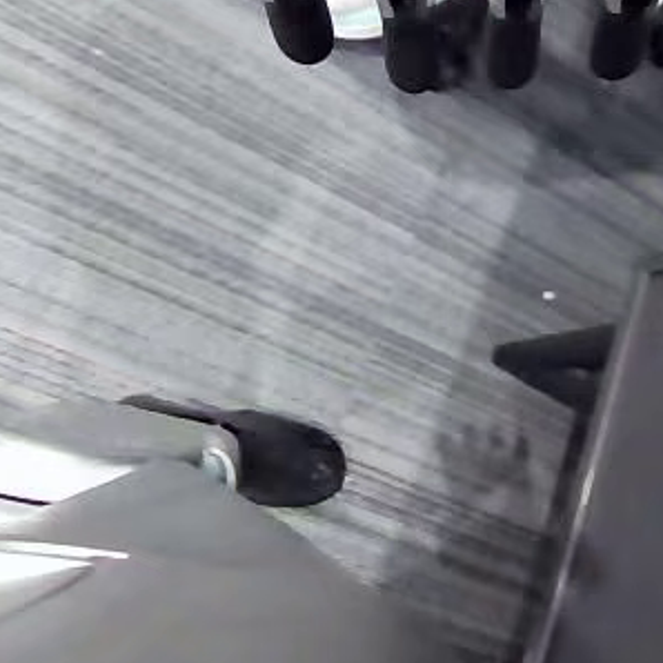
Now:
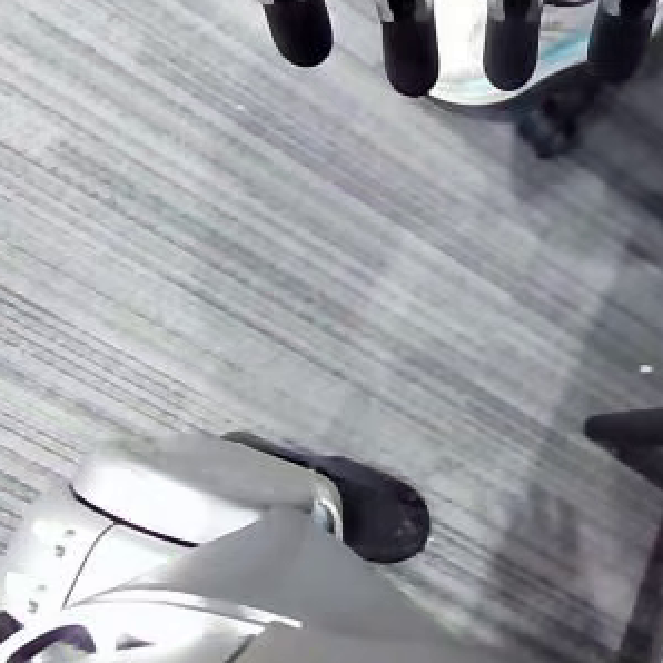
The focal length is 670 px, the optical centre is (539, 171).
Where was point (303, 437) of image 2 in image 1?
[206, 394]
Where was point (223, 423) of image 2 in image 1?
[118, 389]
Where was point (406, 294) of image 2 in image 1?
[303, 242]
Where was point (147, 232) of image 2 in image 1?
[6, 196]
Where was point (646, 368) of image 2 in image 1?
[549, 294]
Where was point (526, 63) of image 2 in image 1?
moved
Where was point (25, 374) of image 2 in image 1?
out of view
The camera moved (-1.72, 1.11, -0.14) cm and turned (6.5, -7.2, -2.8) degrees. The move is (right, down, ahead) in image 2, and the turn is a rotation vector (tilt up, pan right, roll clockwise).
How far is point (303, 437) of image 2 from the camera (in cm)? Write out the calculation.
Same point in image 1: (206, 394)
Lens distortion: small
Without the rotation = (206, 394) rotated by (-6.5, 7.2, 2.8) degrees = (282, 453)
Disparity in x = 282 - 303 = -21 px
Pixels from centre = 282 - 539 = -257 px
Depth = (focal length · move right - pixels from centre · move ahead) / disparity = (670 · (-1.72) - (-257) · (-0.14)) / (-21) = (-1152.4 - 35.98) / (-21) = -1188.38 / (-21) = 56.6 cm
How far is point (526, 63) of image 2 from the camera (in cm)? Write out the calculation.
Same point in image 1: it moved, so can't triangulate
Depth by eye ≈ 18.5 cm
